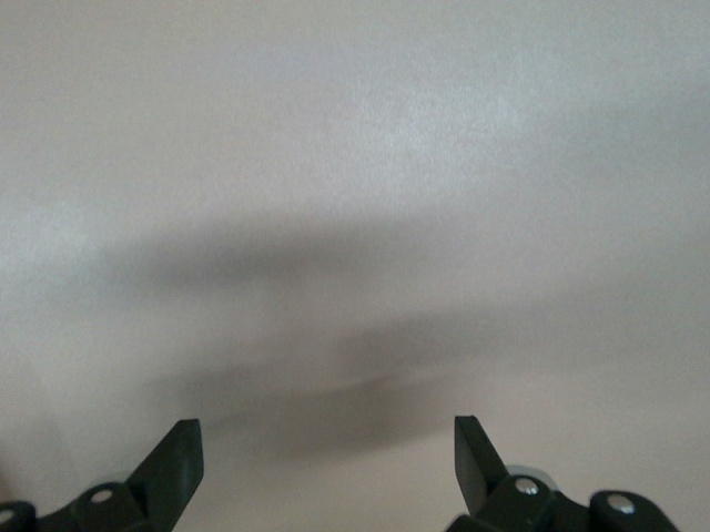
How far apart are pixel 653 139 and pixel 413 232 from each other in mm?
112

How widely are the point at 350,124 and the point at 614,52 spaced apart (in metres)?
0.115

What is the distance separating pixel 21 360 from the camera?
203 mm

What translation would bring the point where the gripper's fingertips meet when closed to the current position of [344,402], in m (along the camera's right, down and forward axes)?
(0.005, 0.006, 0.043)

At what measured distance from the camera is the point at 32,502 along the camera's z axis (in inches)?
8.56

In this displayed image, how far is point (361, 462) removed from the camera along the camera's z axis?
21.3 cm

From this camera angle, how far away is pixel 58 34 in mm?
176

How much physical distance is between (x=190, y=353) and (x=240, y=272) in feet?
0.154

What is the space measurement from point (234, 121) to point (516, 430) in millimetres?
196

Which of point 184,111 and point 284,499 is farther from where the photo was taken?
point 284,499

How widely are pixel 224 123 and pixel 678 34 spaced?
0.634 feet

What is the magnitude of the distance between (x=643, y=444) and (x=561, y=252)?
0.110 m

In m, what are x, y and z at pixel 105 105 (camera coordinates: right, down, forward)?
(-0.107, -0.069, 0.182)

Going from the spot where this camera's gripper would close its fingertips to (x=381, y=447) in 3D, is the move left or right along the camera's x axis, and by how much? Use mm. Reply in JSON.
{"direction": "right", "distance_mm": 22}

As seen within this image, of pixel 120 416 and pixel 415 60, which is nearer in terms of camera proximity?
pixel 415 60

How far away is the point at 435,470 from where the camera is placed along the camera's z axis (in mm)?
214

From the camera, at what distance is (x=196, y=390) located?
20.6 centimetres

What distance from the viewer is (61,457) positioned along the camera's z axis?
0.213 m

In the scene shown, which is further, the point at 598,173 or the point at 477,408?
the point at 477,408

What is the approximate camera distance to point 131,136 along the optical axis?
184 millimetres

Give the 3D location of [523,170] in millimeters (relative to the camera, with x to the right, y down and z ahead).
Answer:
(72, -43, 187)

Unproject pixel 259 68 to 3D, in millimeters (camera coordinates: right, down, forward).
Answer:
(-41, -84, 179)

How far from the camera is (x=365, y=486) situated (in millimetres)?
216

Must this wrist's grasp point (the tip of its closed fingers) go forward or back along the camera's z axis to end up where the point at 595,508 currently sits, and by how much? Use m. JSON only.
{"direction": "back", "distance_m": 0.067}

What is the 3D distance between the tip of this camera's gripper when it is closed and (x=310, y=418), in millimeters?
49
